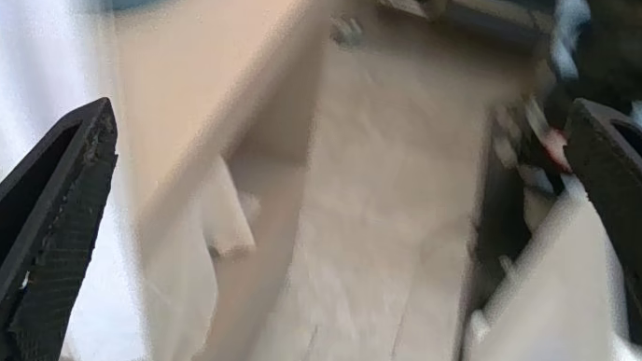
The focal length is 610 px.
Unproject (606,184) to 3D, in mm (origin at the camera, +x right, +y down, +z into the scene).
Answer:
(52, 0, 112)

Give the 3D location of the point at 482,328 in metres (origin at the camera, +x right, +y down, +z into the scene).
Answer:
(0.132, 0.120, 0.511)

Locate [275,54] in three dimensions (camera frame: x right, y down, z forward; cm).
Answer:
(-5.0, -14.0, 66.1)

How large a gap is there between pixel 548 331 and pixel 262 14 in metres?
0.429

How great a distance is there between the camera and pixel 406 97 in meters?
1.931

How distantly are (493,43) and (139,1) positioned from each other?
1790mm

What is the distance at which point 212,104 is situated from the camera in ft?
1.805

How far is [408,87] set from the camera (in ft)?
6.422

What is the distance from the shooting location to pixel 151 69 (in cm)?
57.0

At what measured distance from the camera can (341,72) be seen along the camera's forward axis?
194.9 cm

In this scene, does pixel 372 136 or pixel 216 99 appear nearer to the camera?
pixel 216 99

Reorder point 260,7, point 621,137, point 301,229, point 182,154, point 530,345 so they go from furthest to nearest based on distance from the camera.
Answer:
point 301,229, point 260,7, point 182,154, point 530,345, point 621,137

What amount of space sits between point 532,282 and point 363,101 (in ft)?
4.907

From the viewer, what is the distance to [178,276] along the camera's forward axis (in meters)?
0.824

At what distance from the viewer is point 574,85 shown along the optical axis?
1.991ft

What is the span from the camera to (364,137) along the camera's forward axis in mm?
1792

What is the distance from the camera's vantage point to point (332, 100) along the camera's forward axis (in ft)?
6.071

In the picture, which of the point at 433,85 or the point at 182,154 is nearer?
the point at 182,154

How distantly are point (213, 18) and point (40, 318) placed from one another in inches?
23.12

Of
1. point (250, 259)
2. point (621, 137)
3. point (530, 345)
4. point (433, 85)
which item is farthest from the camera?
point (433, 85)

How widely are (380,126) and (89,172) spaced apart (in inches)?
68.64

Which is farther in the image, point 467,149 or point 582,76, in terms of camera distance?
point 467,149

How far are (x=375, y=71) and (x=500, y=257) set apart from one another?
147.0 cm
